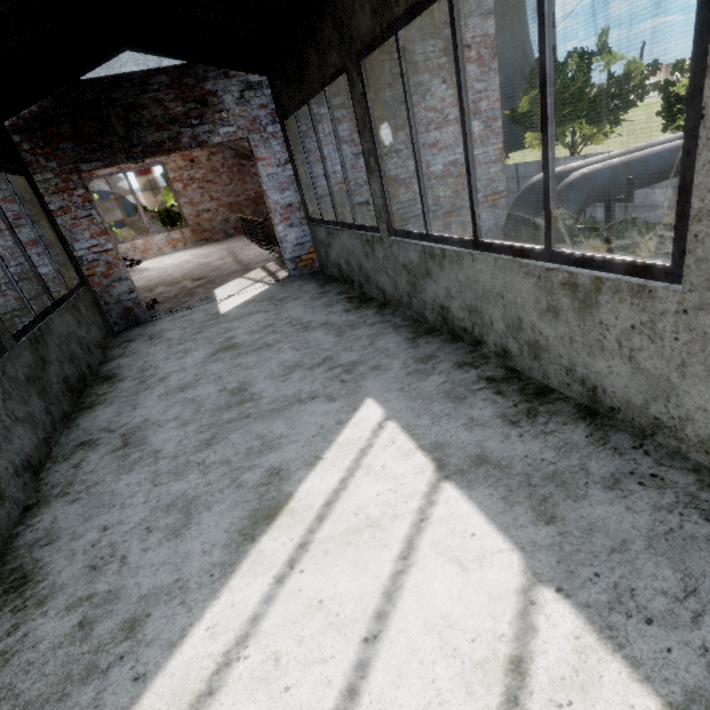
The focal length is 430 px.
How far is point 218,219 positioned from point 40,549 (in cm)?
1555

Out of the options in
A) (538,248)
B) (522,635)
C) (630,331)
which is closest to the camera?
(522,635)

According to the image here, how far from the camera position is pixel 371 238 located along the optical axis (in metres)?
4.85

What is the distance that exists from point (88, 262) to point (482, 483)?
6.66 meters

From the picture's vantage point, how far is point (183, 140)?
6.50 m

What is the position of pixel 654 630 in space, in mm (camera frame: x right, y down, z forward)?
(994, 913, 1313)

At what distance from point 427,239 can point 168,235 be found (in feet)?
48.4

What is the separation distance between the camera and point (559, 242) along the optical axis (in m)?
6.68

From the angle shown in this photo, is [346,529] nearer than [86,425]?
Yes

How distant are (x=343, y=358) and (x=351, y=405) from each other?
0.88 m

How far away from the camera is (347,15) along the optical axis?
365cm

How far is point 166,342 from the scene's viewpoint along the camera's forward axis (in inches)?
228

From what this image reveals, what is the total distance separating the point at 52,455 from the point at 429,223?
361 centimetres

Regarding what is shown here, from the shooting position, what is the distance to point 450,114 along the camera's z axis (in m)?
7.68

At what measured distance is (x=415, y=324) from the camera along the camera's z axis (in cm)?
427

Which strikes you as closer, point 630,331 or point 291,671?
point 291,671

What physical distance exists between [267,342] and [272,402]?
149 cm

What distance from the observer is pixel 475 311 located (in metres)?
3.30

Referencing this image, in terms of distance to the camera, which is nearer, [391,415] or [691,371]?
[691,371]

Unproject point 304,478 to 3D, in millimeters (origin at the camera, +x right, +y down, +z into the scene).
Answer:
(-286, 729, 2495)

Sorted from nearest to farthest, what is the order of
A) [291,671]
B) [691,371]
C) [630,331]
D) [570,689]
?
1. [570,689]
2. [291,671]
3. [691,371]
4. [630,331]

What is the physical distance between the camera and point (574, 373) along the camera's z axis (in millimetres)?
2478

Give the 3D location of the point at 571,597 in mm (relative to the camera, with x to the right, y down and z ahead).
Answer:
(799, 890, 1481)
